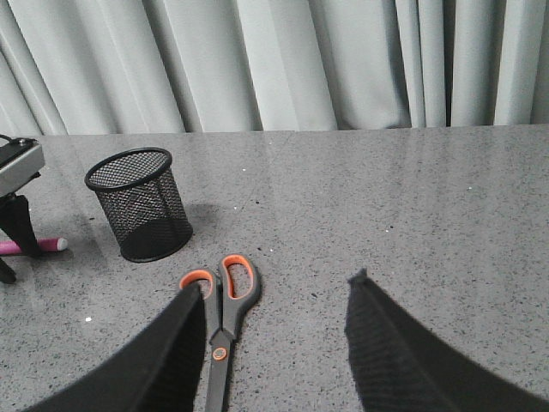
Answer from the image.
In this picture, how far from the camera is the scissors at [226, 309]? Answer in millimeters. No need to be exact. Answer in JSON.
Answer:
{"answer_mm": 364}
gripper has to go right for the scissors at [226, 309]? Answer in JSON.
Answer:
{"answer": false}
